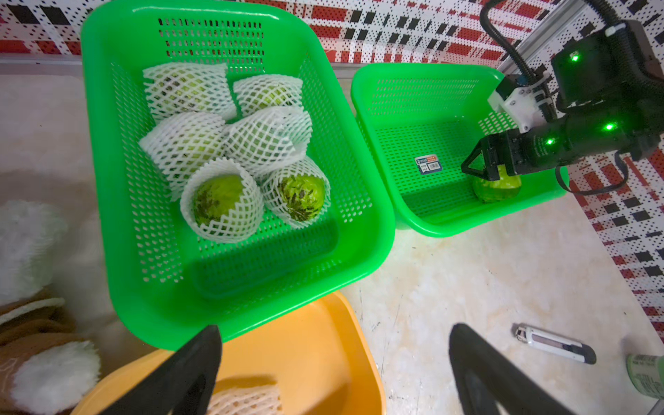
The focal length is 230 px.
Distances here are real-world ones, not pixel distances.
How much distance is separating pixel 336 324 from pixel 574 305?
1.554 ft

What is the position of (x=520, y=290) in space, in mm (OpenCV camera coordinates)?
(334, 138, 413)

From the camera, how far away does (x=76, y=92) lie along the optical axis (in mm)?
316

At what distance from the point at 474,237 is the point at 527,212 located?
0.557ft

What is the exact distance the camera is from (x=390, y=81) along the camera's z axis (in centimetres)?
37.9

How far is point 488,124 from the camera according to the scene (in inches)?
19.63

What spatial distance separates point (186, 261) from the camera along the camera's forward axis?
27.6 cm

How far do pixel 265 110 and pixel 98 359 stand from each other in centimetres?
25.5

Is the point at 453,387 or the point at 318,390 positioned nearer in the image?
the point at 318,390

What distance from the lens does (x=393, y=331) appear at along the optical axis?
32.6 centimetres

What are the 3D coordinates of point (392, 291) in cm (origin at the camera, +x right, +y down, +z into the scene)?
(8.9, 11.6, 34.6)

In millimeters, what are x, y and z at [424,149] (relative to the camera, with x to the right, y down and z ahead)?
(181, -106, 456)

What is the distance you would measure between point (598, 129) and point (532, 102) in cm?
9.5

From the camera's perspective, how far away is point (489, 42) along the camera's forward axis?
0.579 metres

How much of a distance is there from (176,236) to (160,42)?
0.239 meters

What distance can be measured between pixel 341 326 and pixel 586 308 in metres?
0.501

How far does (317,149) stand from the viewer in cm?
36.0

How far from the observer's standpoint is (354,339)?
0.261 metres

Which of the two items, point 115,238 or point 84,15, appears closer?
point 115,238

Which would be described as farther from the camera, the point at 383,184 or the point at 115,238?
the point at 383,184

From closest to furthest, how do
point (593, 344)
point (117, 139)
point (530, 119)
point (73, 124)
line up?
1. point (117, 139)
2. point (73, 124)
3. point (530, 119)
4. point (593, 344)

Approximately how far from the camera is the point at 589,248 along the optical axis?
1.658 feet

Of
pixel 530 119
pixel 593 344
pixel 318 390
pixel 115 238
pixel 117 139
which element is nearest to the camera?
pixel 115 238
